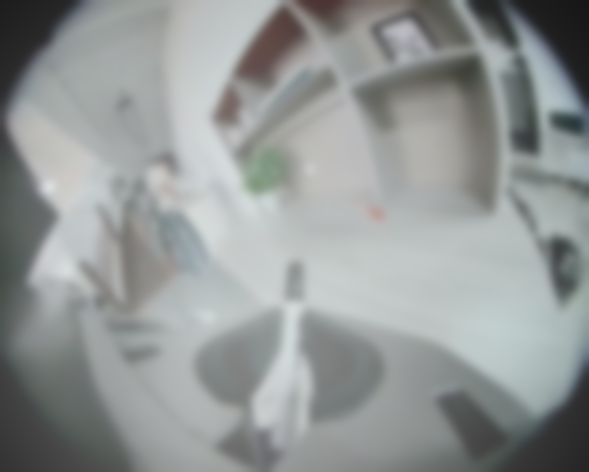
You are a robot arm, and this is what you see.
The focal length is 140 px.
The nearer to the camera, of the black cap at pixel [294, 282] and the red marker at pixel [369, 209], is the black cap.
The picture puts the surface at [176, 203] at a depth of 124.3 cm.
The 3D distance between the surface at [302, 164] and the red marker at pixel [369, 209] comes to 37.7 cm.
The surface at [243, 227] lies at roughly 65.7 cm from the camera.
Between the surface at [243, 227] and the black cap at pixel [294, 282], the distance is 59.5 cm.
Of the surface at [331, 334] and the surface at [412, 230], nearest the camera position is the surface at [331, 334].
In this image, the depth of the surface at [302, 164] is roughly 56.1 cm.
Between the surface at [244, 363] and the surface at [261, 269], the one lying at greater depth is the surface at [261, 269].
